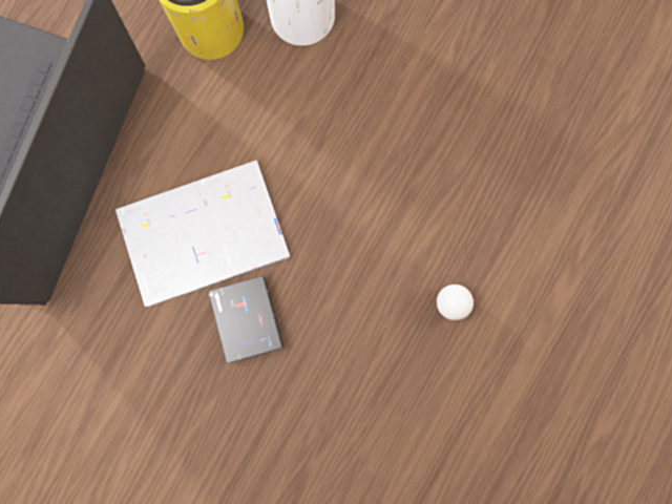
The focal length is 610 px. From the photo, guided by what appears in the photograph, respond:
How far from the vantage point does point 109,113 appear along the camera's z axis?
74.5 centimetres

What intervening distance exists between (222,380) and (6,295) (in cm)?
26.8

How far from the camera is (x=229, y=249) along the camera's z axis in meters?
0.770

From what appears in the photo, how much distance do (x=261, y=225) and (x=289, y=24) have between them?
0.254 meters

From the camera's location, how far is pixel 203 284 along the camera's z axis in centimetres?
76.4

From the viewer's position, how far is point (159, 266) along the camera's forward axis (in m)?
0.767

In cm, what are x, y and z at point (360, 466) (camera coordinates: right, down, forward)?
(3.0, 26.2, 74.7)

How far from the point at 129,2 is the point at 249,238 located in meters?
0.375

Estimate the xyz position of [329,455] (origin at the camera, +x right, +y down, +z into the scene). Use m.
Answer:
(-0.009, 0.249, 0.749)

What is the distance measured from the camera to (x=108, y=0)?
2.068 feet

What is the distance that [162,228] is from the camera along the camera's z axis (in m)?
0.774

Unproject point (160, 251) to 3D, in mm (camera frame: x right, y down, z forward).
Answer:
(-224, -1, 770)

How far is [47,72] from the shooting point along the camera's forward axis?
0.804 metres

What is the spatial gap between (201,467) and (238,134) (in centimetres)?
42.7

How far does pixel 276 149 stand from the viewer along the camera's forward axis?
801 mm

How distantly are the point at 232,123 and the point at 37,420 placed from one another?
1.493ft

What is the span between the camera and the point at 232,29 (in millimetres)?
773
